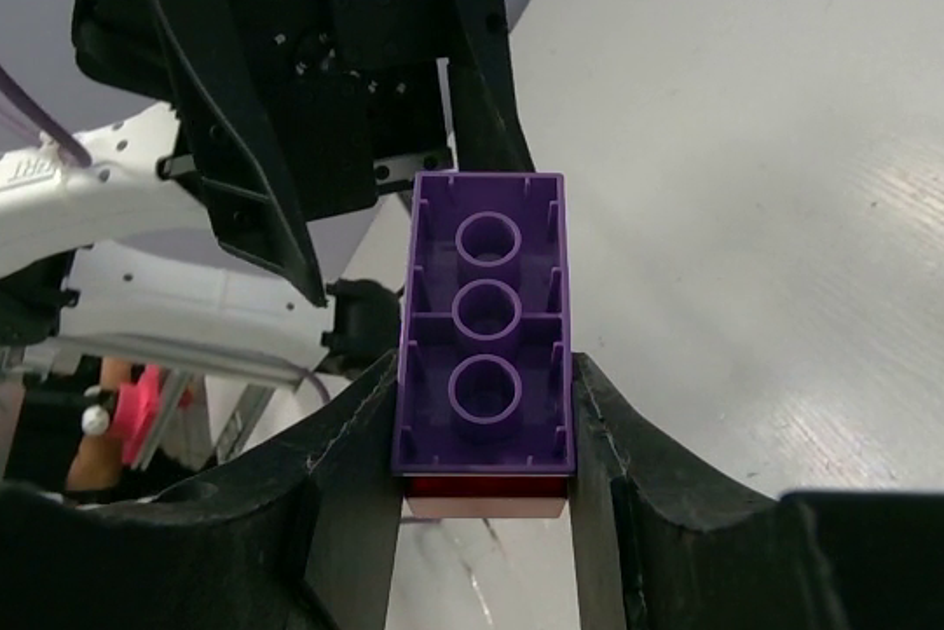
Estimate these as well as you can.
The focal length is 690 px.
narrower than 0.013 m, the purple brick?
No.

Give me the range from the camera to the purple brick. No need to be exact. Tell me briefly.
0.13 m, roughly.

